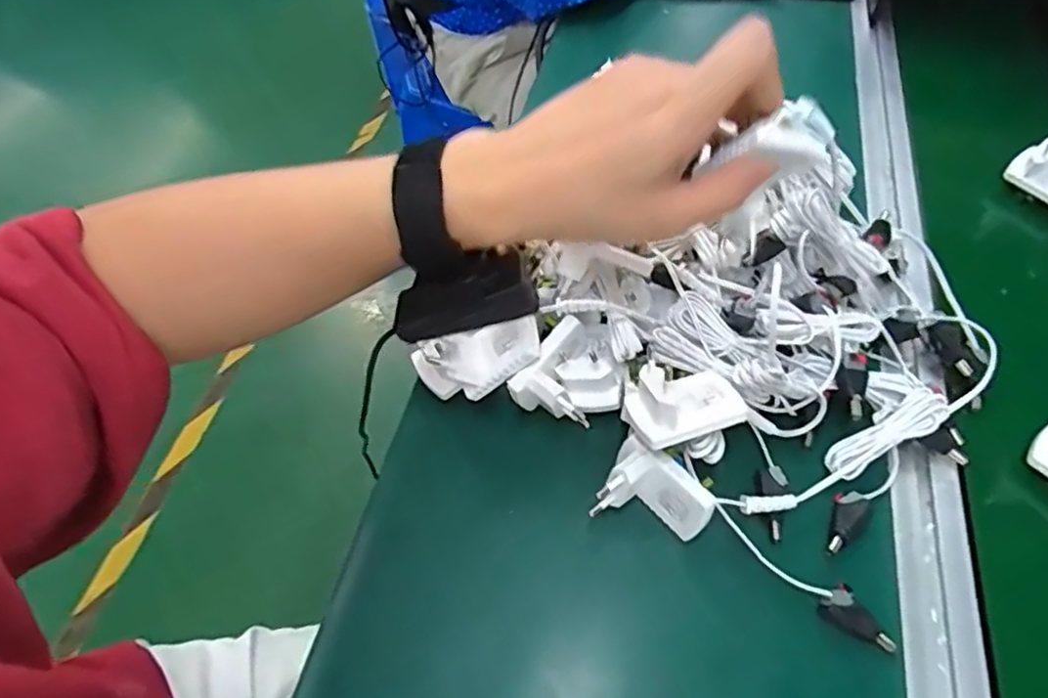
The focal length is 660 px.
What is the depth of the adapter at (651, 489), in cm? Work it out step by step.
Edges: (609, 473), (708, 522)
Actual span ≈ 6.1 cm
Span in pixels = √((708 - 609)² + (522 - 473)²) = 110 px
Depth = focal length × actual span / span in pixels = 660 × 6.1 / 110 = 36.6 cm
